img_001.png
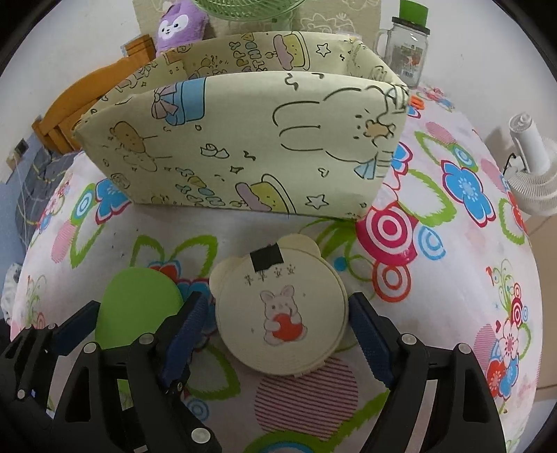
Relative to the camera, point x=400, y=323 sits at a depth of 10.8 cm.
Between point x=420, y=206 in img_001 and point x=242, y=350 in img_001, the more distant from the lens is point x=420, y=206 in img_001.
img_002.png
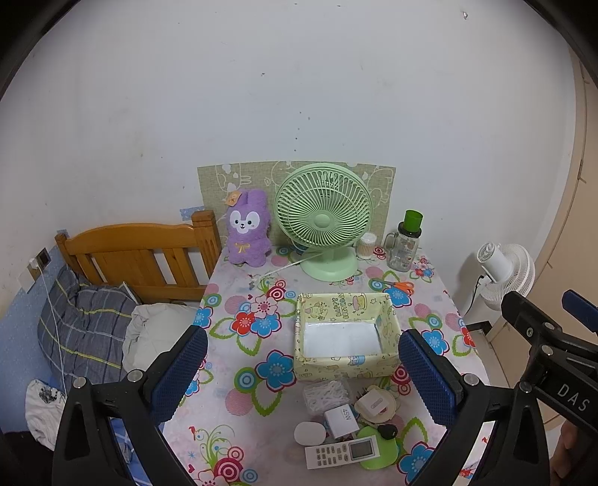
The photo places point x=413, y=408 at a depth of 34.5 cm.
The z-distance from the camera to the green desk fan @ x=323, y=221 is 47.6 cm.
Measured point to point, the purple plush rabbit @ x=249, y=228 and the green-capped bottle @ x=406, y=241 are 44.7 cm apart.
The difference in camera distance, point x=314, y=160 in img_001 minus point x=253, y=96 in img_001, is 2.6 cm.
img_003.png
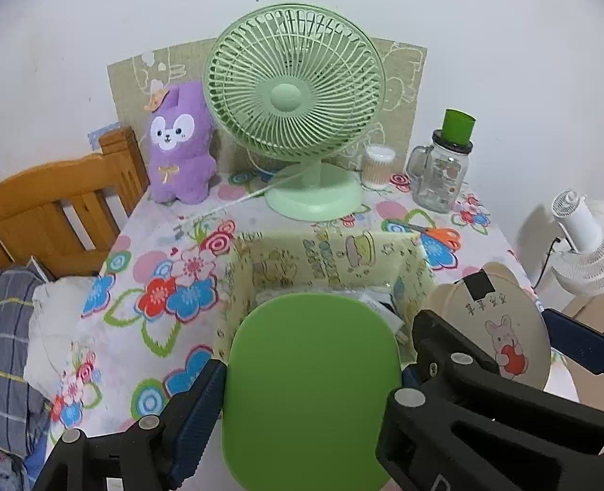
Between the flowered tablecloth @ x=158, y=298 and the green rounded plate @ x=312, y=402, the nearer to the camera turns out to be the green rounded plate.
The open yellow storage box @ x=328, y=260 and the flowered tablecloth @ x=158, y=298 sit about 23.2 cm from each other.
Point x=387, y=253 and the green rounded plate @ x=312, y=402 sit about 23.4 cm from each other.
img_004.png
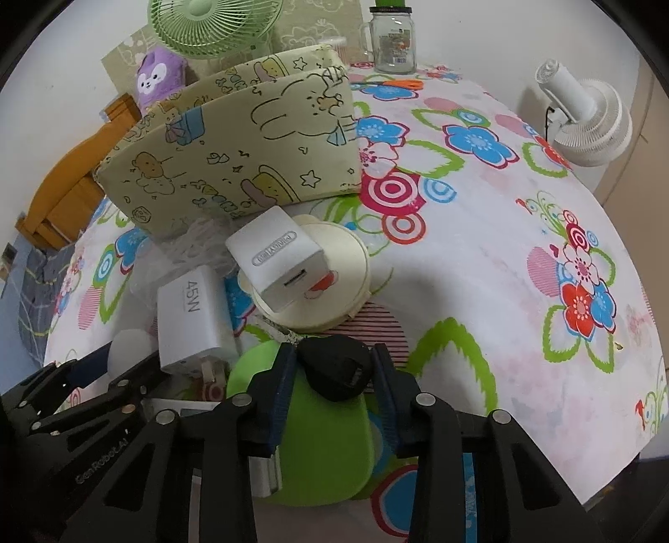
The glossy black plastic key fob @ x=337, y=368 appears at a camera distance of 11.0 cm.
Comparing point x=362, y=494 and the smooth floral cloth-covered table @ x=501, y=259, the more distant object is the smooth floral cloth-covered table @ x=501, y=259.
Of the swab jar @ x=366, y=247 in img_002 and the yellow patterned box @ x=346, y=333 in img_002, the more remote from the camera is the swab jar.
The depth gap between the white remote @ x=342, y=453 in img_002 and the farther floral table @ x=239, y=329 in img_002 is 23.4 cm.
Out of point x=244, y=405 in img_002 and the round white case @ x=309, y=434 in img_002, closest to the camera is the round white case @ x=309, y=434 in img_002.
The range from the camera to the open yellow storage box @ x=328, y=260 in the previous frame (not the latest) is 31.3 cm.
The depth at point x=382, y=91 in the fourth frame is 28.5 cm.
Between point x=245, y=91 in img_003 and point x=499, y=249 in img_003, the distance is 46.7 cm.
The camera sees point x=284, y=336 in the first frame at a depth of 10.4 cm.
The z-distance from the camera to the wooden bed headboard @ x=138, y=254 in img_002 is 74.4 cm.
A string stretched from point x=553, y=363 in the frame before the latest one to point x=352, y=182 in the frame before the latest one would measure 45.0 cm.
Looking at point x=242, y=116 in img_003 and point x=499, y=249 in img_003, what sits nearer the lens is point x=242, y=116 in img_003.
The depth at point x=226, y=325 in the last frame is 13.9 cm.
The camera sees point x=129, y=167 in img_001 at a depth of 11.2 cm.
